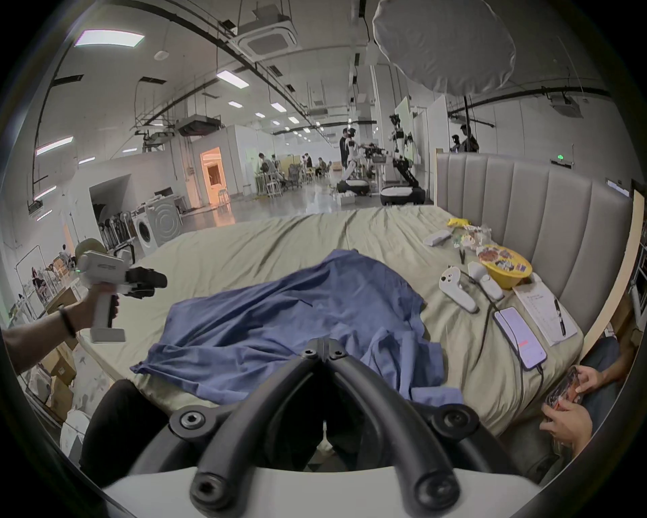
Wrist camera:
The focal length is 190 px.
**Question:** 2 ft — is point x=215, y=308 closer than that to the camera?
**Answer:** Yes

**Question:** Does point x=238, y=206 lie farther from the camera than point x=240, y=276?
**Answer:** Yes

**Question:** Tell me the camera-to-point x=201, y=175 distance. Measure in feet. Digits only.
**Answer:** 19.9

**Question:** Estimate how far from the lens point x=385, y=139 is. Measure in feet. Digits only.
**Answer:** 15.5

